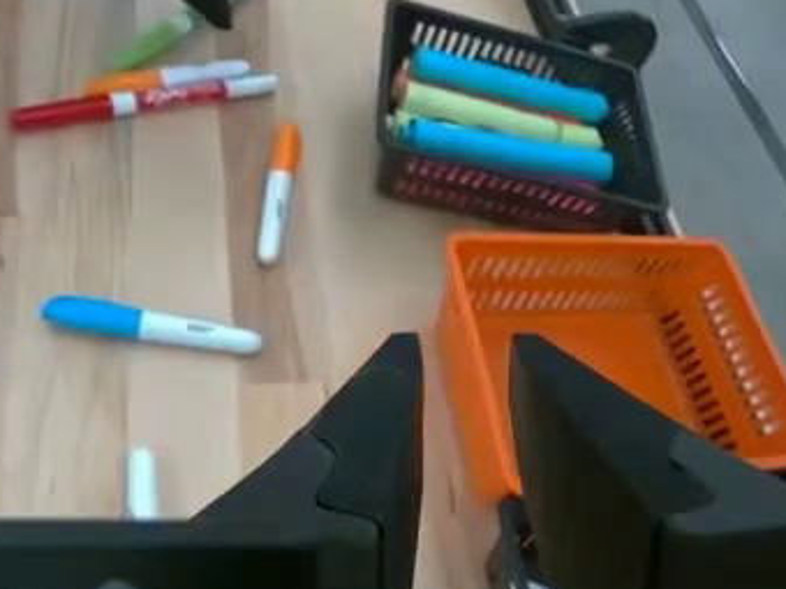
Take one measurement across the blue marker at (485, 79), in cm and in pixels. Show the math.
Real size ≈ 12.1 cm
Edges: (411, 60), (608, 111)
Size in the image = √((608 - 411)² + (111 - 60)²) = 203 px
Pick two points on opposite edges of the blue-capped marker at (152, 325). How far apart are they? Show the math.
Real size ≈ 8.9 cm
Edges: (42, 307), (261, 343)
Size in the image = √((261 - 42)² + (343 - 307)²) = 222 px
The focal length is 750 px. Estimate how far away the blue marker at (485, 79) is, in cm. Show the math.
Distance = focal length × real size / size in the image = 750 × 12.1 / 203 = 44.7 cm
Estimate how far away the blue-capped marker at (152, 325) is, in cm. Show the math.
Distance = focal length × real size / size in the image = 750 × 8.9 / 222 = 30.1 cm
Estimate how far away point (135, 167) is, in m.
0.364
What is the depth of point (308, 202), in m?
0.383
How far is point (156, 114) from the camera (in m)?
0.386
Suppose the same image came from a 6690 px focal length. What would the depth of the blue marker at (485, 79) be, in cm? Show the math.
Distance = focal length × real size / size in the image = 6690 × 12.1 / 203 = 398.8 cm
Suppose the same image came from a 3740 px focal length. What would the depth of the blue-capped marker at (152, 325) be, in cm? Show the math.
Distance = focal length × real size / size in the image = 3740 × 8.9 / 222 = 149.9 cm
